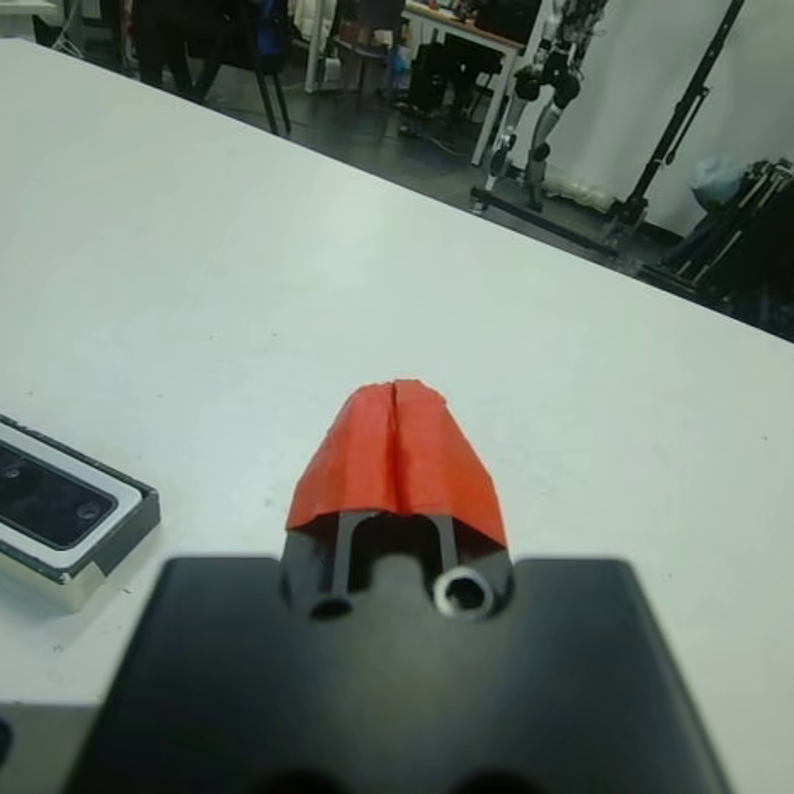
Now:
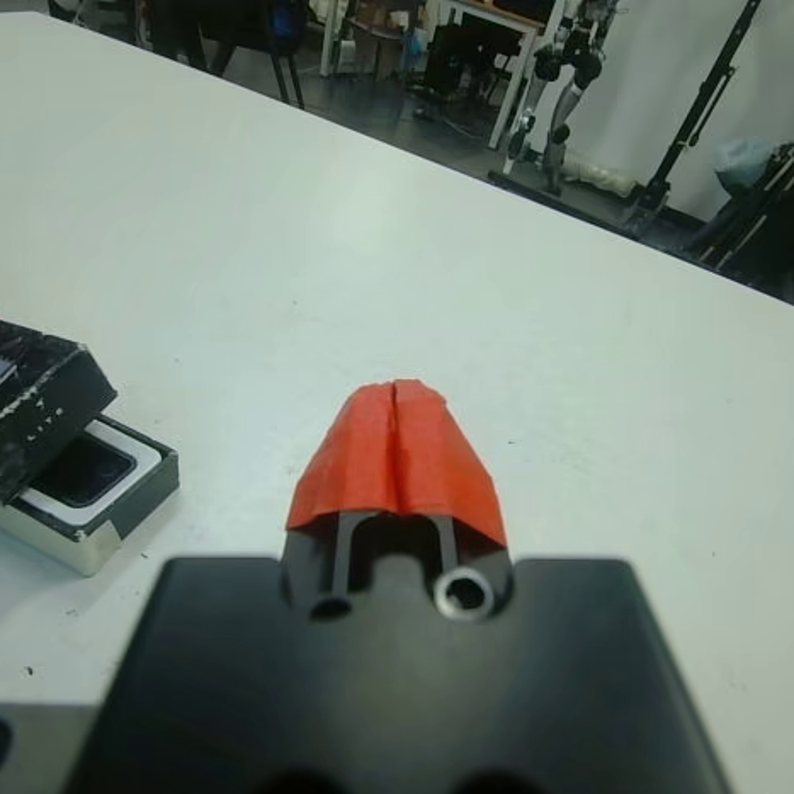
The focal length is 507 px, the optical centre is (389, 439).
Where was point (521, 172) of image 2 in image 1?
[502, 188]
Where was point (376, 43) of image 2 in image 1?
[360, 61]
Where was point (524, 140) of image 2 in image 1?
[506, 157]
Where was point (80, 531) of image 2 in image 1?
[65, 574]
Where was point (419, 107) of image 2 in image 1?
[403, 125]
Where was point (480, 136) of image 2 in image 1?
[463, 153]
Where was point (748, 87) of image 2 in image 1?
[722, 107]
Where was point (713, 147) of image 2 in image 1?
[689, 164]
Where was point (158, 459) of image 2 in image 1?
[139, 499]
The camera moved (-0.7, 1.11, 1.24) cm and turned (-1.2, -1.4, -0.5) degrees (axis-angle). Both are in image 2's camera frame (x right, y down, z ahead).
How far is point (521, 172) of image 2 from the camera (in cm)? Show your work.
In image 1: (502, 188)
Lens distortion: small
With the camera's turn undone = (502, 188) rotated by (1.2, 1.4, 0.5) degrees = (519, 174)
Shift in x = 519 - 521 = -2 px, too small to triangulate
Depth ≈ 310.8 cm
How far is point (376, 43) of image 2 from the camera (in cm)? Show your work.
In image 1: (360, 61)
Lens distortion: small
With the camera's turn undone = (360, 61) rotated by (1.2, 1.4, 0.5) degrees = (375, 44)
Shift in x = 375 - 376 = -1 px, too small to triangulate
Depth ≈ 372.4 cm
